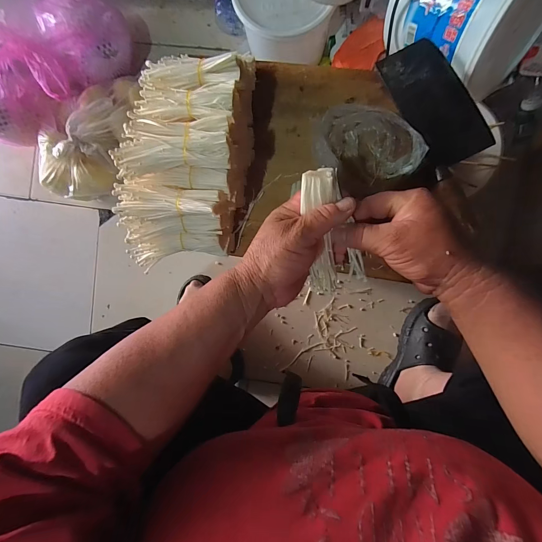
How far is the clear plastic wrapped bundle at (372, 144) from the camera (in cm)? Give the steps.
Edge pixels: (318, 125), (425, 157)
Physical size ≈ 14.3 cm
Size in pixels = √((425 − 318)² + (157 − 125)²) = 112 px
Focal length ≈ 300 px
Depth = focal length × physical size ÷ size in pixels = 300 × 14.3 ÷ 112 = 38.3 cm
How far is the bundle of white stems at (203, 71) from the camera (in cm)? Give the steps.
Edge pixels: (142, 70), (253, 62)
Physical size ≈ 12.2 cm
Size in pixels = √((253 − 142)² + (70 − 62)²) = 111 px
Depth = focal length × physical size ÷ size in pixels = 300 × 12.2 ÷ 111 = 33.0 cm
